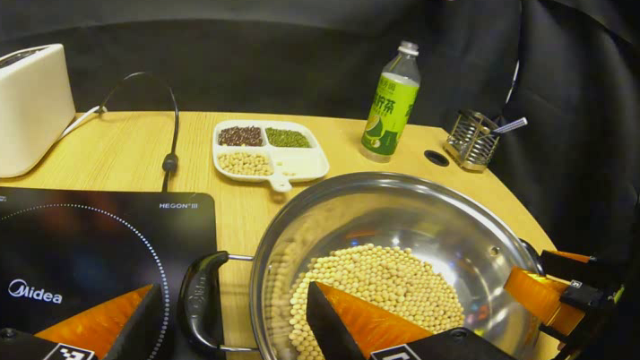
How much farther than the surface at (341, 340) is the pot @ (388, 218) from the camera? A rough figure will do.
7 inches
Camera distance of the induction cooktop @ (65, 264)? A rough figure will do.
5 inches
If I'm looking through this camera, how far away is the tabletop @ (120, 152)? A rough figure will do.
13 inches
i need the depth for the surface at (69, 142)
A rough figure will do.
12 inches
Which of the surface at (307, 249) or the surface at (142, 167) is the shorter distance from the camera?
The surface at (307, 249)
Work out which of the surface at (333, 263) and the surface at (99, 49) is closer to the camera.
The surface at (333, 263)
